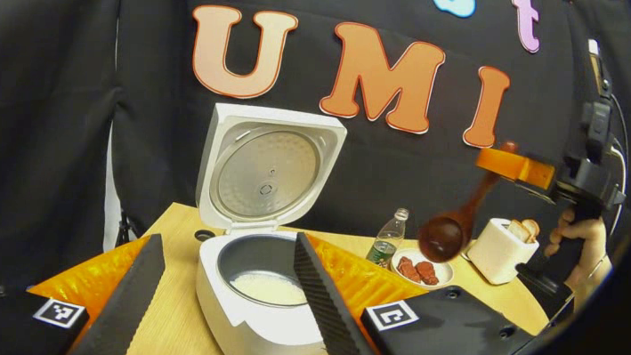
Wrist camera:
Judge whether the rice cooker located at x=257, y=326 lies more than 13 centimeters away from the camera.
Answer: Yes.
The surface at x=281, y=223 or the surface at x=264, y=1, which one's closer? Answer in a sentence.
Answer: Comparing the surface at x=264, y=1 and the surface at x=281, y=223, the smaller distance from the camera belongs to the surface at x=281, y=223.
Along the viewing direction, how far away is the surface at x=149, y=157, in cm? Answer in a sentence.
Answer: The image puts the surface at x=149, y=157 at a depth of 88.5 centimeters.
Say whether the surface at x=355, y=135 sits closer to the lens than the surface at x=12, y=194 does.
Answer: No.
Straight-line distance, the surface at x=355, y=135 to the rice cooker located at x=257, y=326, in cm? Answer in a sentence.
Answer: The estimated distance from the rice cooker located at x=257, y=326 to the surface at x=355, y=135 is 68.7 centimeters.
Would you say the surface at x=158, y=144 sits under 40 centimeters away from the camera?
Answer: No.
